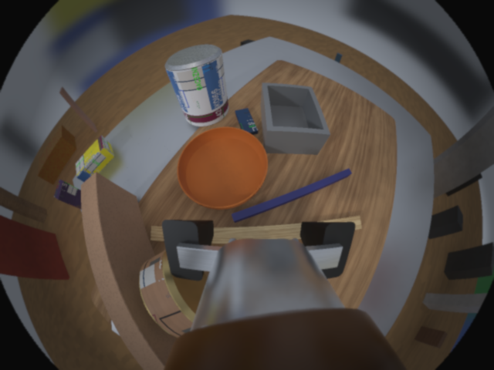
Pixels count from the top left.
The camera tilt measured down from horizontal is 68 deg.
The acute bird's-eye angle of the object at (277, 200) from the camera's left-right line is 20 deg.
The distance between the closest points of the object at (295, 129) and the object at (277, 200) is 0.04 metres.
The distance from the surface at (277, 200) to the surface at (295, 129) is 0.08 metres.
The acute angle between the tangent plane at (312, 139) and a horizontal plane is 90 deg.
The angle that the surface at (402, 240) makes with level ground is 0 deg.
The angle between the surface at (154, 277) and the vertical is 60 deg.
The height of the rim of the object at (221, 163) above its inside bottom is 0.02 metres.
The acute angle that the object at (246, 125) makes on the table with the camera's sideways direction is 74 deg.
